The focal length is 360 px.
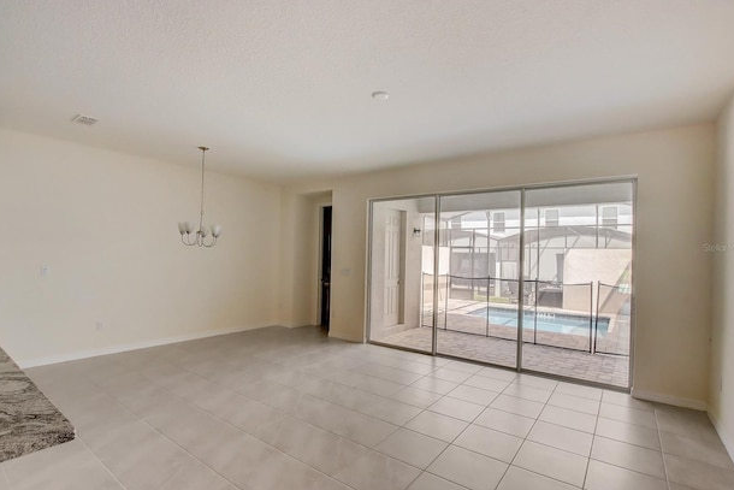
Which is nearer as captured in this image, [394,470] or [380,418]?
[394,470]

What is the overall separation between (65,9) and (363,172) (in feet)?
14.1

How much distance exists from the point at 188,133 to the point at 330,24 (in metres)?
2.63

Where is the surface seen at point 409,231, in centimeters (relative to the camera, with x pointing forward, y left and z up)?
(612, -71, 22)

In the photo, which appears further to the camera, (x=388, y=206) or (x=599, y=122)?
(x=388, y=206)

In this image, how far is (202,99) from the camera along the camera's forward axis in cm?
319

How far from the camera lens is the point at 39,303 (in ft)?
14.3

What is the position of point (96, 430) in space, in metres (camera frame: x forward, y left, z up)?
(2.83, 2.13, -1.46)

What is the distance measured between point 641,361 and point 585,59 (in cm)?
313

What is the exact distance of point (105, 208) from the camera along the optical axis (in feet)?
16.1

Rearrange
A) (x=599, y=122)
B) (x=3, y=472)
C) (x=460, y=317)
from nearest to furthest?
(x=3, y=472) < (x=599, y=122) < (x=460, y=317)

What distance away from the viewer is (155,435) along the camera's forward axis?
2791 mm

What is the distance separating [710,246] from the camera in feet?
11.6

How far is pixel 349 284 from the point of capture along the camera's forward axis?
6.26 metres

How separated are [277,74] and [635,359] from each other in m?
4.44

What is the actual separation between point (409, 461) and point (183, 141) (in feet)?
13.7

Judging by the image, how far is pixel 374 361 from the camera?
16.2 ft

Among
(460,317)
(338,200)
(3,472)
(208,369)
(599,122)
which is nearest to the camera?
(3,472)

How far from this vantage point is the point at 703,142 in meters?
3.60

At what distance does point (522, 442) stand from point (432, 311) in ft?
8.77

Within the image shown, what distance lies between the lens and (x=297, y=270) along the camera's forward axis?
7111 mm

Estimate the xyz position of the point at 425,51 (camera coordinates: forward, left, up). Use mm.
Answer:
(2416, -383, 1274)

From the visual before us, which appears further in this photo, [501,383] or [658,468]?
[501,383]
